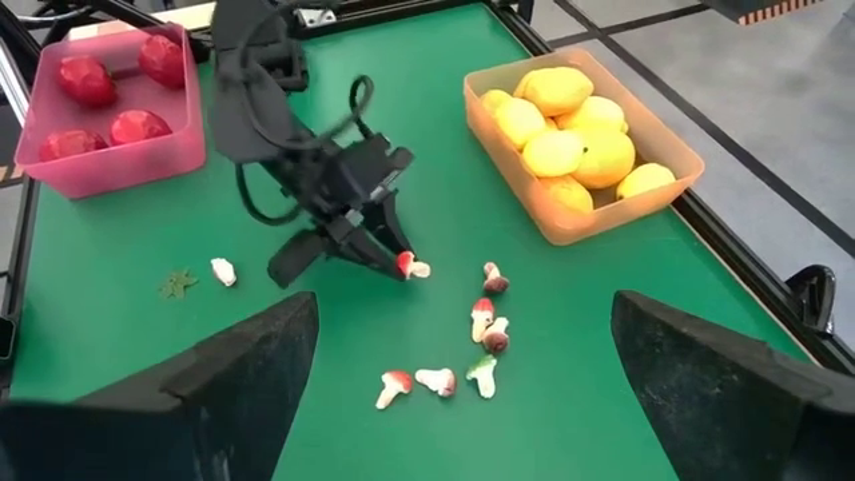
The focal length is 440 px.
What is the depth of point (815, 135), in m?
1.878
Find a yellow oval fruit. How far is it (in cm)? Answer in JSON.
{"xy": [553, 148], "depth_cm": 45.7}
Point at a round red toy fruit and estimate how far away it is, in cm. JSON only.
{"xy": [138, 126], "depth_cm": 52.7}
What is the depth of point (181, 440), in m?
0.059
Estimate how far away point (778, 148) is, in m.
1.831
